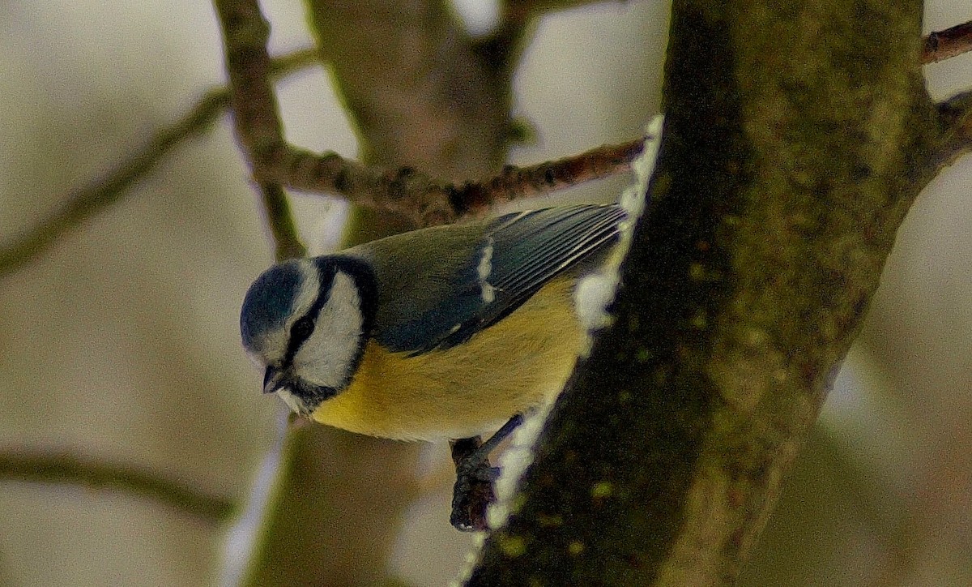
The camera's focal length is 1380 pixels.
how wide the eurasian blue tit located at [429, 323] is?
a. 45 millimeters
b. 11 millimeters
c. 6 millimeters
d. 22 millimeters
a. 45 millimeters
